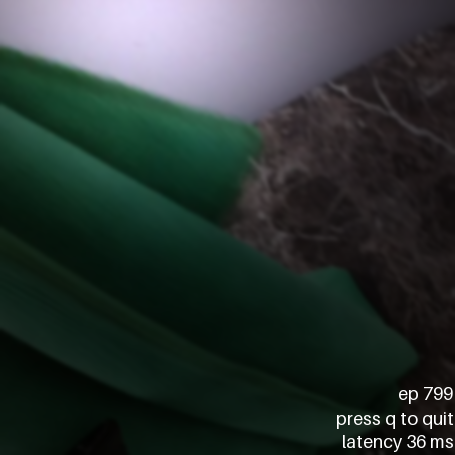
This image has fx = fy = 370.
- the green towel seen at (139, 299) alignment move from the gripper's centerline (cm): 3.1 left, 3.8 up
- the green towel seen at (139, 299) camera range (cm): 9.2
